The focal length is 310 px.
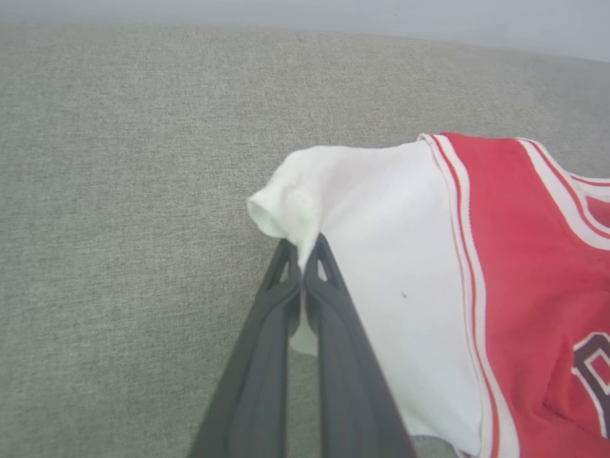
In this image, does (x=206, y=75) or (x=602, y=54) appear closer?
(x=206, y=75)

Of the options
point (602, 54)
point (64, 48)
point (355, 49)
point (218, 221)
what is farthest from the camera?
point (602, 54)

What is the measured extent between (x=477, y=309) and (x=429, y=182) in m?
0.078

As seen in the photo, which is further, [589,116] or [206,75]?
[589,116]

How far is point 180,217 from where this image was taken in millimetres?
164

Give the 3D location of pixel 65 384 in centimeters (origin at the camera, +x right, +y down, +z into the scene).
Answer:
(-9.7, 6.3, 12.7)

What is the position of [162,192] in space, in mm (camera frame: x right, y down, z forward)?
(-77, -20, 169)

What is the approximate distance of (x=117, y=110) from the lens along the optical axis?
0.188 metres

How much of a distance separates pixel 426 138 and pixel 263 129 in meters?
0.108

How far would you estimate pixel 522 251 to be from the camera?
0.620ft

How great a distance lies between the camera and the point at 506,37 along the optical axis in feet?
1.553

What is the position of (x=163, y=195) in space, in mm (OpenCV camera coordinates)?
(-76, -18, 168)

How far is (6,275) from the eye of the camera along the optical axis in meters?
0.139

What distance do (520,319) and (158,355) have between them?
18.9cm

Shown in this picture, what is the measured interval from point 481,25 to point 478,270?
462 millimetres

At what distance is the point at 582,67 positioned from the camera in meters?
0.339

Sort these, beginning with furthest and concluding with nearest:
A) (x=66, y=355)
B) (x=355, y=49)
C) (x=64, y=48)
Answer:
(x=355, y=49)
(x=64, y=48)
(x=66, y=355)

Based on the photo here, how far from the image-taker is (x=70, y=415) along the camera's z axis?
123 millimetres

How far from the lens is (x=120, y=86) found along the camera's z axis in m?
0.197

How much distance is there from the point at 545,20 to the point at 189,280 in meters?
0.636

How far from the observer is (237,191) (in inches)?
6.96

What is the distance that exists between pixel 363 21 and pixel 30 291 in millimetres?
466
